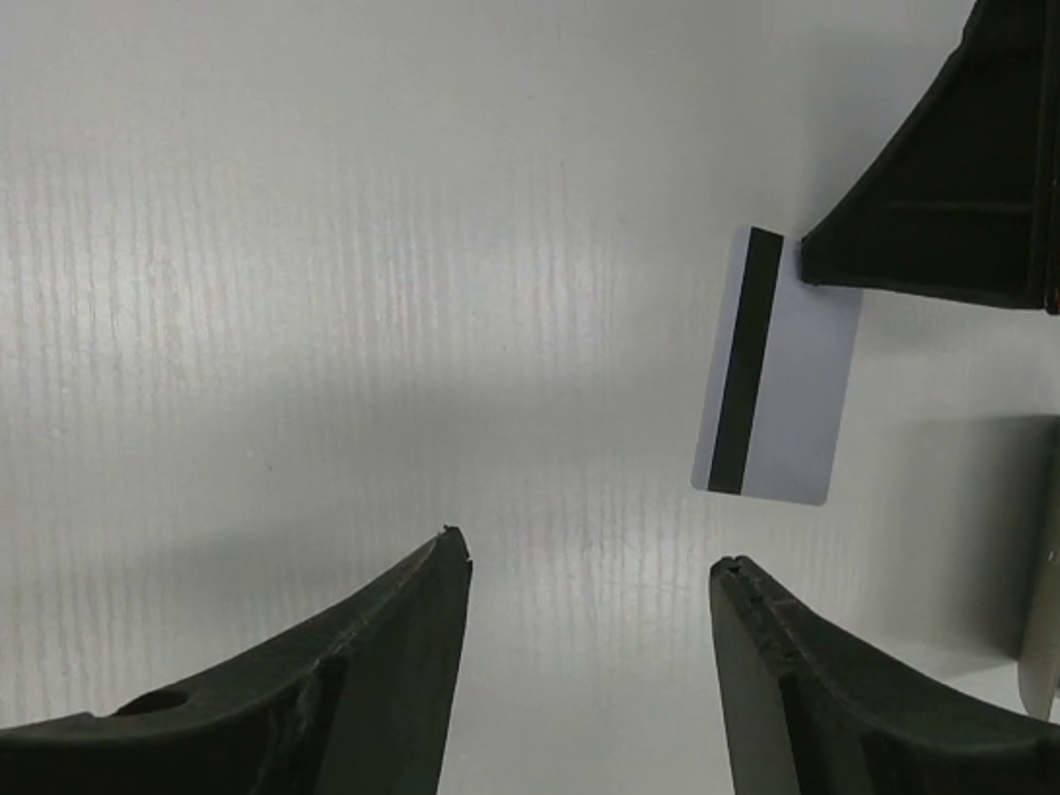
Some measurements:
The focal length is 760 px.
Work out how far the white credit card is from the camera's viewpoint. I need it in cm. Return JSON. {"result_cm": 25.3}
